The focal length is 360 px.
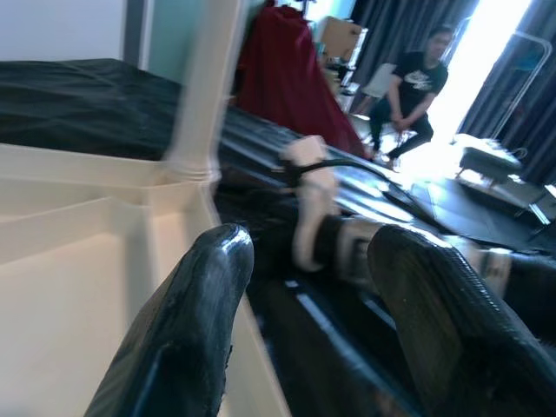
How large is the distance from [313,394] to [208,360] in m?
0.181

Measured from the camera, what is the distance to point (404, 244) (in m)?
0.083

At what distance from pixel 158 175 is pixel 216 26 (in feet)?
0.455

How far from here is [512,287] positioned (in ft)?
0.873

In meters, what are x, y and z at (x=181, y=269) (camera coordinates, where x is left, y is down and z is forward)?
(0.021, 0.013, 0.073)

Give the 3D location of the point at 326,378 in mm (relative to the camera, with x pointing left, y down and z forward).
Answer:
(-29, 111, 232)

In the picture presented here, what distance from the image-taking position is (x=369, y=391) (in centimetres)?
23.4

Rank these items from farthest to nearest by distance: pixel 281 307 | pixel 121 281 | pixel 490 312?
pixel 281 307 > pixel 121 281 > pixel 490 312

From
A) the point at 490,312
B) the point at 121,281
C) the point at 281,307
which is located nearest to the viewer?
the point at 490,312

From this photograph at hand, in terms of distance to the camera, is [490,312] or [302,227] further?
[302,227]

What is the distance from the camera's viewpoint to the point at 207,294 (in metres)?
0.068

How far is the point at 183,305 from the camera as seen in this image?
0.064m

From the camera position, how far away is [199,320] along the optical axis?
0.063 meters

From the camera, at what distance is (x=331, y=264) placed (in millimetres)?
304

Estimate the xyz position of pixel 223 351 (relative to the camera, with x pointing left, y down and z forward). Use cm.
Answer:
(1.2, 2.9, 7.2)

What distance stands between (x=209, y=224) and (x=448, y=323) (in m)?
0.238

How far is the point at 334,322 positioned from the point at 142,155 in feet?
0.901

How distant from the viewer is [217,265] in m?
0.076

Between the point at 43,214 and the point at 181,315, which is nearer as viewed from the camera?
the point at 181,315

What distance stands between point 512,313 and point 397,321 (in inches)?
1.10

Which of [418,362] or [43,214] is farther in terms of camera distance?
[43,214]

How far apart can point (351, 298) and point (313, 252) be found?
5.7 cm

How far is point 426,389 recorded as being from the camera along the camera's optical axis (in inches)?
2.87
